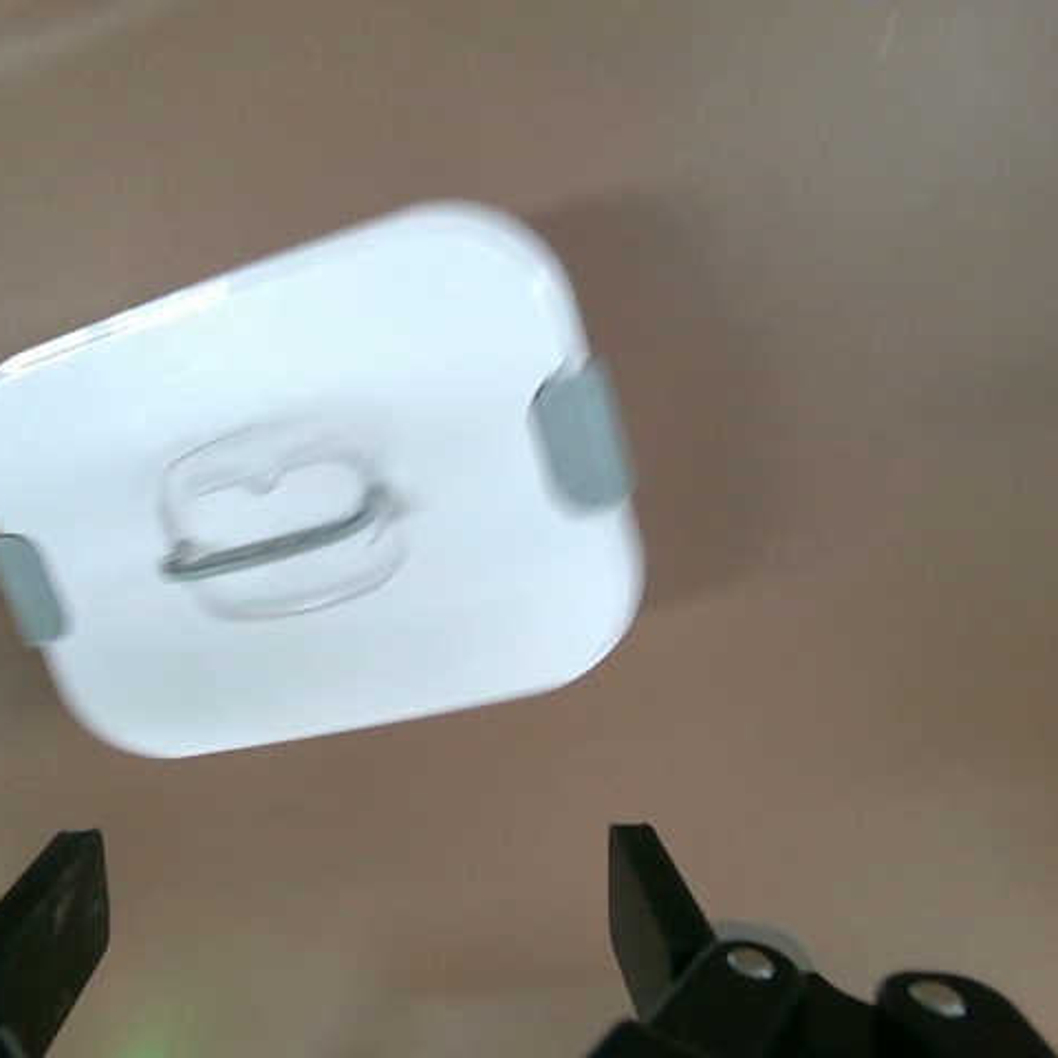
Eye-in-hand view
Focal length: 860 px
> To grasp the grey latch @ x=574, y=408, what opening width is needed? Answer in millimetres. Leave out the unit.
35
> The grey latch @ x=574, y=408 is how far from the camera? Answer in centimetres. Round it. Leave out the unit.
39
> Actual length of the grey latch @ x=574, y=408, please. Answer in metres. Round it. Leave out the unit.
0.06
